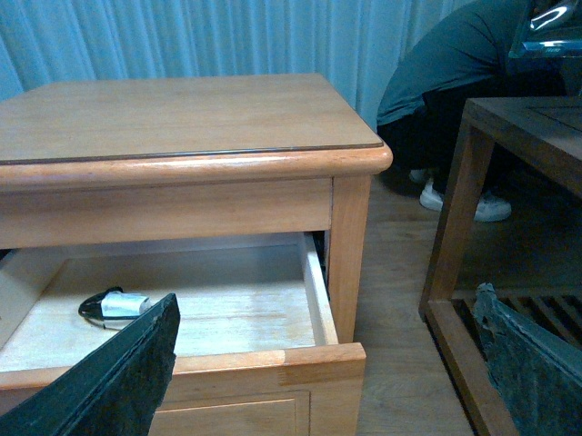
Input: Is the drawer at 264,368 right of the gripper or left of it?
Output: left
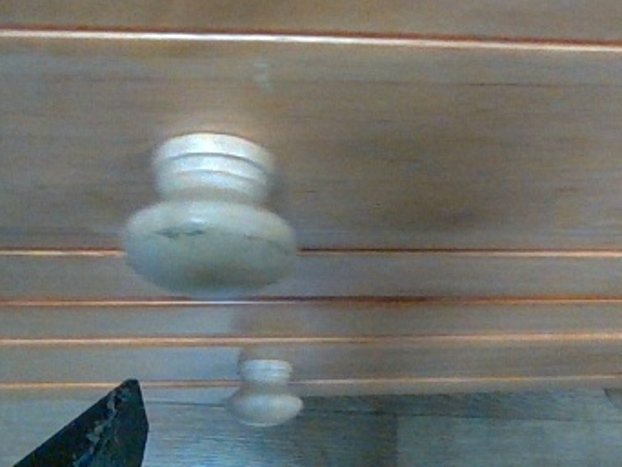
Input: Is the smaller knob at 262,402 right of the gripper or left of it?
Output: left
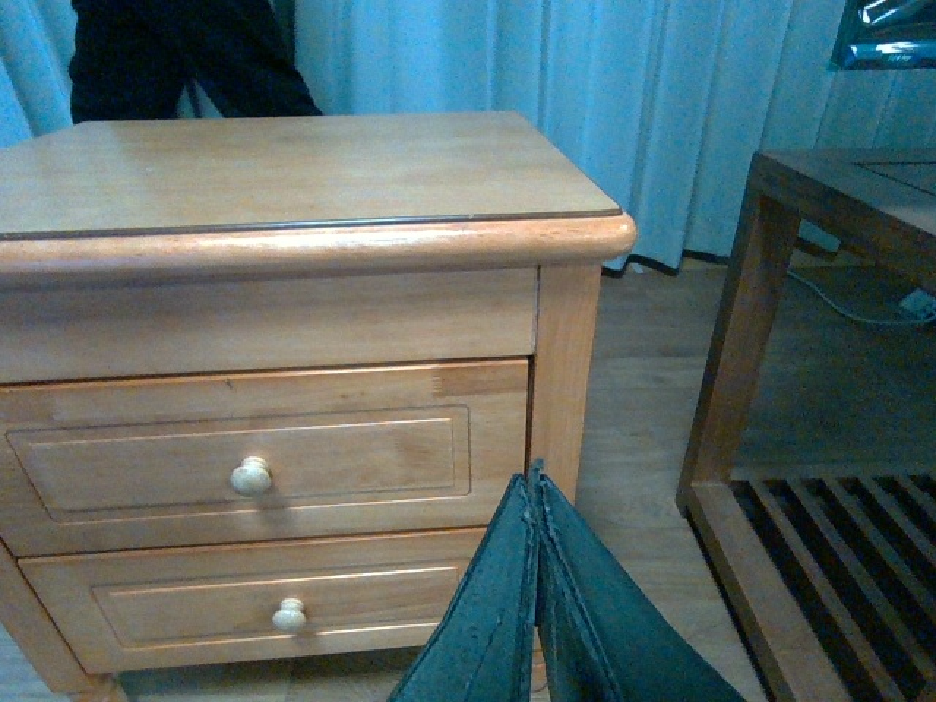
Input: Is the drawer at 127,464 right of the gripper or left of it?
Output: left
